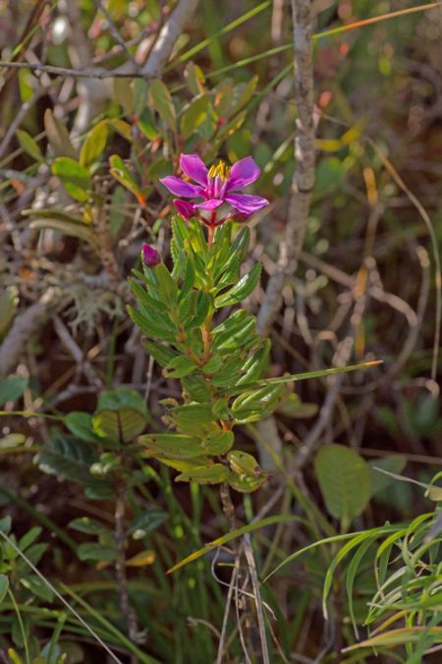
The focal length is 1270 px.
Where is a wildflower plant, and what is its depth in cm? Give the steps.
Position in the image: (205, 329)
Edge pixels: (193, 155), (211, 482)
Size in the image = sqrt((211 - 193)^2 + (482 - 155)^2) = 327 px
Actual size: about 12.2 cm
Distance from the camera = focal length * actual size / size in the image = 1270 * 12.2 / 327 = 47.4 cm
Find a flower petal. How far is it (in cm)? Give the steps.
Position in the image: (246, 202)
Edge pixels: (225, 199), (267, 204)
Size in the image = sqrt((267 - 225)^2 + (204 - 199)^2) = 42 px
Actual size: about 1.5 cm
Distance from the camera = focal length * actual size / size in the image = 1270 * 1.5 / 42 = 45.4 cm
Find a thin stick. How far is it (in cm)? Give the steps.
Position in the image: (121, 566)
Edge pixels: (117, 487), (135, 662)
Size in the image = sqrt((135 - 117)^2 + (662 - 487)^2) = 176 px
Actual size: about 7.9 cm
Distance from the camera = focal length * actual size / size in the image = 1270 * 7.9 / 176 = 57.0 cm
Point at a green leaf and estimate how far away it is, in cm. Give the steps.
Position in the image: (343, 481)
Edge pixels: (333, 444), (352, 520)
Size in the image = sqrt((352 - 333)^2 + (520 - 444)^2) = 78 px
Actual size: about 3.6 cm
Distance from the camera = focal length * actual size / size in the image = 1270 * 3.6 / 78 = 58.6 cm
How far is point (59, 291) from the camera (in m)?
0.629
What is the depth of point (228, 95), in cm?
58.0
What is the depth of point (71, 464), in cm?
56.9
